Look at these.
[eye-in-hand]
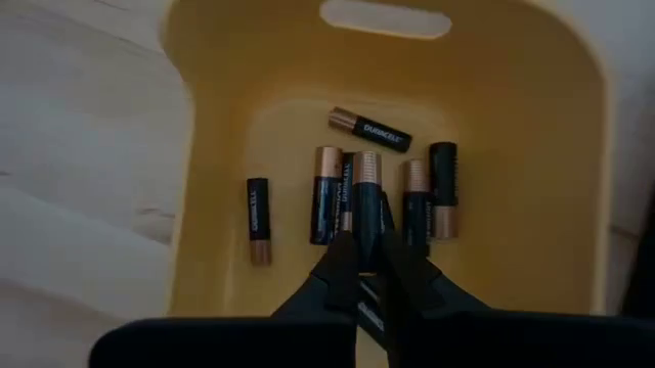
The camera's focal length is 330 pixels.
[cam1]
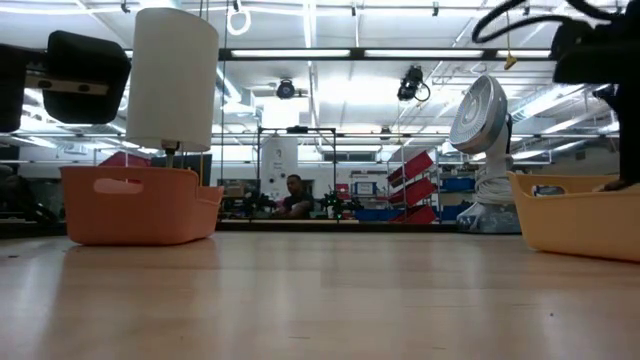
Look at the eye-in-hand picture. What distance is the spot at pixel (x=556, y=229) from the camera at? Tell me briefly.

Approximately 12.1 cm.

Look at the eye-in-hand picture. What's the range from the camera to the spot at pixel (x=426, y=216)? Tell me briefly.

It's roughly 16.6 cm from the lens.

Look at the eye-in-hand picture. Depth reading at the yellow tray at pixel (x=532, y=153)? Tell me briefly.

The camera is 13.5 cm from the yellow tray at pixel (x=532, y=153).

